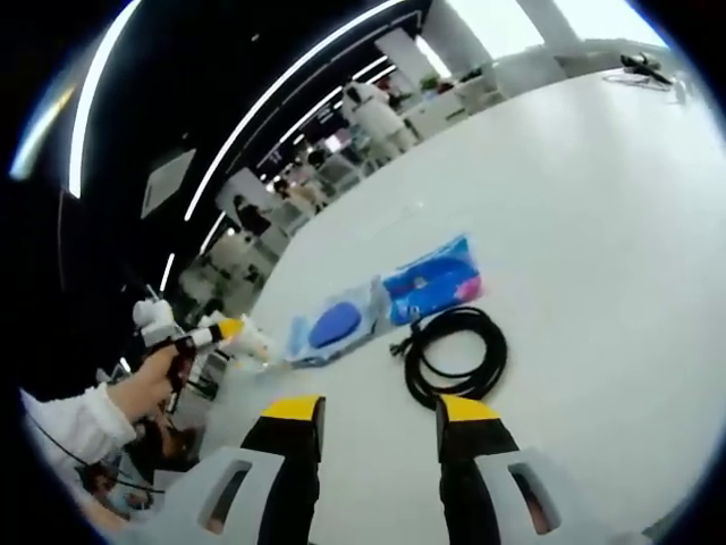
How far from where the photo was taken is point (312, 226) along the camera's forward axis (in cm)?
107.9

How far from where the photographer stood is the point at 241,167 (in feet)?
14.66

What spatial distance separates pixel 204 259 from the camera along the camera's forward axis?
4.51 metres

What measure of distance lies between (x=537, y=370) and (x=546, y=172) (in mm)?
332

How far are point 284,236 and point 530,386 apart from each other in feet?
12.35

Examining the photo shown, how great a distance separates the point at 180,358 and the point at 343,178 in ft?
9.02

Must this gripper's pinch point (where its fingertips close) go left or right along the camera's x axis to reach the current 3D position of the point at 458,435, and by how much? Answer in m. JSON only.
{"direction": "right", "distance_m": 0.018}

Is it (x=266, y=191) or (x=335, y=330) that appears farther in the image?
(x=266, y=191)

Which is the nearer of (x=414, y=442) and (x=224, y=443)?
(x=414, y=442)

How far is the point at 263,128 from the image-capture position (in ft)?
13.88

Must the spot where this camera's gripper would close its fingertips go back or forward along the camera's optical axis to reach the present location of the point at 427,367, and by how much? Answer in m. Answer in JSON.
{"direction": "forward", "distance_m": 0.103}

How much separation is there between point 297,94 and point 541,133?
5675 mm

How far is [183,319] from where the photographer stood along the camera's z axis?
158.33 inches

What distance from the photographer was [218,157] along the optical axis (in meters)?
3.32

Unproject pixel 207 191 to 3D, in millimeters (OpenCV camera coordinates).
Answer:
(-3958, -2177, 4289)

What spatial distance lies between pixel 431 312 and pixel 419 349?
55 mm

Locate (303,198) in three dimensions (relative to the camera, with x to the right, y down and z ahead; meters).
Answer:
(-0.916, -1.085, 2.795)

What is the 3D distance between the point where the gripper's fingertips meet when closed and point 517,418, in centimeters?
11.8

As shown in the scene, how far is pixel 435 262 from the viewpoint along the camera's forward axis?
0.30m

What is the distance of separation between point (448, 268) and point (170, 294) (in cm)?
598.6

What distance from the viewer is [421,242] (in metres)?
0.40

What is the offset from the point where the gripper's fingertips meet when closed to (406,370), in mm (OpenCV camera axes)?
(20, 35, 110)

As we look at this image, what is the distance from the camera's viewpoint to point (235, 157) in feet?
14.08

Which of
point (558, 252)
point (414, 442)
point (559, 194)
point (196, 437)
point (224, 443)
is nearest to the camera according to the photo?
point (414, 442)

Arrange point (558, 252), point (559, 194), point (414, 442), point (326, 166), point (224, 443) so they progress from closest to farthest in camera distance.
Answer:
point (414, 442) < point (558, 252) < point (559, 194) < point (224, 443) < point (326, 166)

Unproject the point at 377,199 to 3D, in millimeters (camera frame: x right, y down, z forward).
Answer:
(3, -265, 717)
